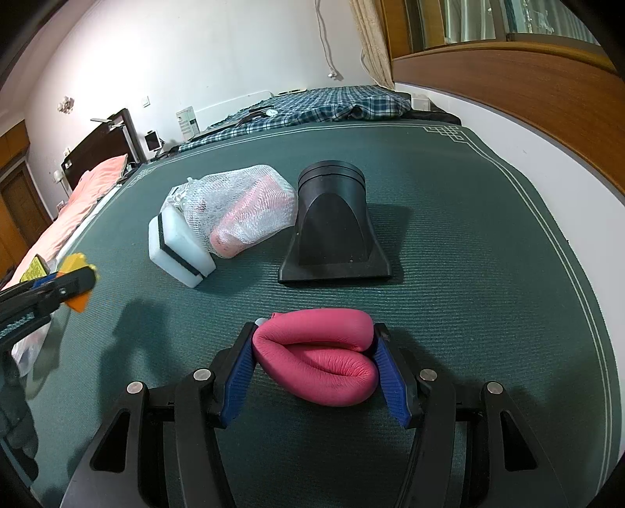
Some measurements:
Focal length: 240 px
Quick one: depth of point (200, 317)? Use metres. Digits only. 0.148
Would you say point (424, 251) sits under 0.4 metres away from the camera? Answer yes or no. Yes.
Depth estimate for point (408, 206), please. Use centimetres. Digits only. 19.1
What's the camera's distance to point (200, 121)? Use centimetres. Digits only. 144.0
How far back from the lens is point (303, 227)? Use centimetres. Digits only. 14.5
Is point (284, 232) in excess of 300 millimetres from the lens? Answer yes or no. No.
